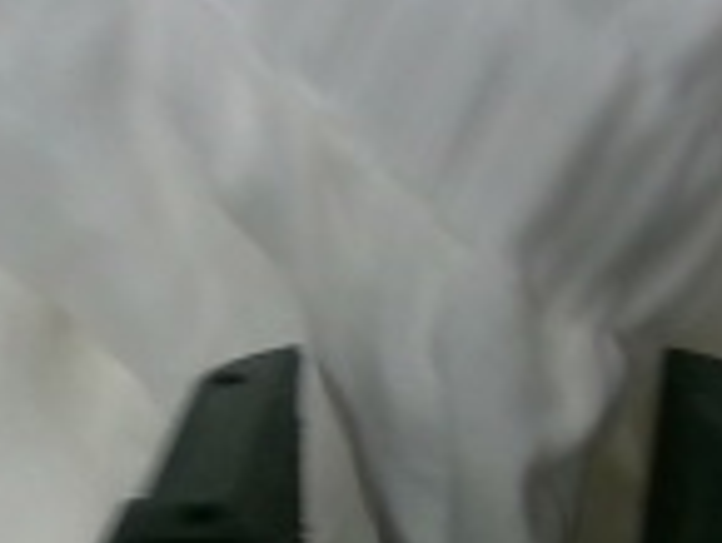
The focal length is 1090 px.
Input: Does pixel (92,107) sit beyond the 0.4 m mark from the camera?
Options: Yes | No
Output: No
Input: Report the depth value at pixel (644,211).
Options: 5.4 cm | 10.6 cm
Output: 10.6 cm
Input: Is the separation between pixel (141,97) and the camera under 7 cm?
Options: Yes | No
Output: No
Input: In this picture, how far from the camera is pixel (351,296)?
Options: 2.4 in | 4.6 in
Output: 4.6 in
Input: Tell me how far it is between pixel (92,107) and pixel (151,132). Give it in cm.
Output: 1.2 cm
